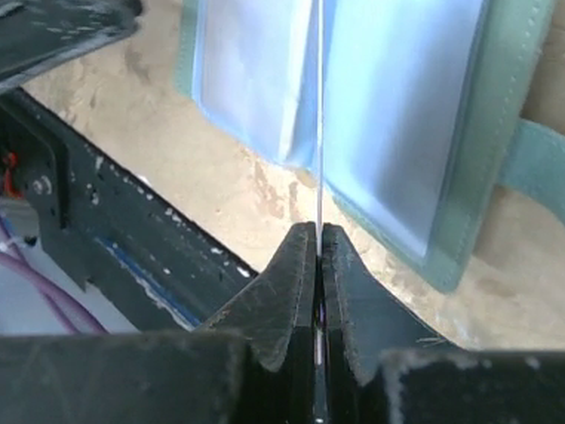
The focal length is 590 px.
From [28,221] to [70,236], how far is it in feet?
0.232

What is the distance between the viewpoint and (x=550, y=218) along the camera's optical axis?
0.168 m

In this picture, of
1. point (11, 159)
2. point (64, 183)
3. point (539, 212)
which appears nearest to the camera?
point (539, 212)

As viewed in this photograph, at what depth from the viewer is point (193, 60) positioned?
0.255 meters

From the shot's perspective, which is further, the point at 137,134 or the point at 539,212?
the point at 137,134

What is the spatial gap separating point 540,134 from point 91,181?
0.981 feet

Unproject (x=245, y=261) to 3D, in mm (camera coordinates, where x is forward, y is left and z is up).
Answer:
(292, 18, -24)

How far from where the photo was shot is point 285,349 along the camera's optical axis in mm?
74

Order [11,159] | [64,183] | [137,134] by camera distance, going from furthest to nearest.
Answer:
[11,159], [64,183], [137,134]

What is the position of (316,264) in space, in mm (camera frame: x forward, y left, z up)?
(115, -7, -10)

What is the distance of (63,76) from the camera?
0.363m

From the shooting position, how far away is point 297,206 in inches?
9.80

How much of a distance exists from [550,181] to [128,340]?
0.139 m

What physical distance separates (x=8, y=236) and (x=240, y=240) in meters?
0.309

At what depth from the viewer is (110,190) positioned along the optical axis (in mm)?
365

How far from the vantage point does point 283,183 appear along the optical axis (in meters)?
0.249

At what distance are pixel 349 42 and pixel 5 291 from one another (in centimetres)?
52.8

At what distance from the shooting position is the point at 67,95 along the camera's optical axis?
36.7 centimetres

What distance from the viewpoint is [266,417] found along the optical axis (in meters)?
0.047

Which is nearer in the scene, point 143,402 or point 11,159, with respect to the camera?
point 143,402

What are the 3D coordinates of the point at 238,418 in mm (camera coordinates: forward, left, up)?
(37, 3, -13)

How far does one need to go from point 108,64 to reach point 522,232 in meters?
0.236

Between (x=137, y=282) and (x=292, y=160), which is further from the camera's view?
(x=137, y=282)
